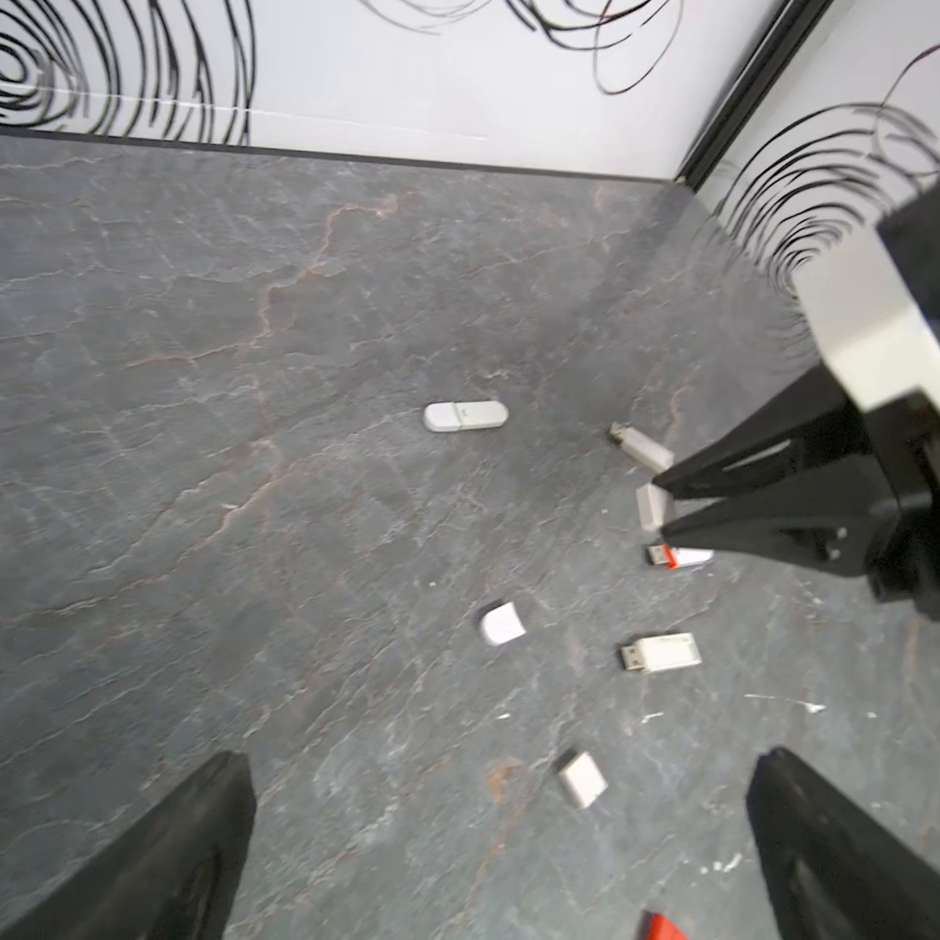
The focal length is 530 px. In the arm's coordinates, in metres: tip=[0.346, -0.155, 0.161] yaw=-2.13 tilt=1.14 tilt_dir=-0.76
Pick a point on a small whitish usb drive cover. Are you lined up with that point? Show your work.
Small whitish usb drive cover: at (448, 416)
Where the gripper would land if lowered straight down: (340, 832)
Gap right in the picture ≈ 0.030 m
Gap up in the picture ≈ 0.210 m
Picture right, in the arm's axes = (cos(yaw), sin(yaw)) = (cos(-2.13), sin(-2.13)) = (-0.531, -0.848)
Picture up, in the arm's axes = (-sin(yaw), cos(yaw)) = (0.848, -0.531)
Move = gap right × picture right + gap up × picture up = 0.030 × (-0.531, -0.848) + 0.210 × (0.848, -0.531) = (0.162, -0.137) m
Goal = tip + move = (0.346, -0.155) + (0.162, -0.137) = (0.508, -0.292) m
Distance to move = √(0.162² + (-0.137)²) = 0.212 m
Lined up (within 0.02 m)? 0.212 ≥ 0.02, so no
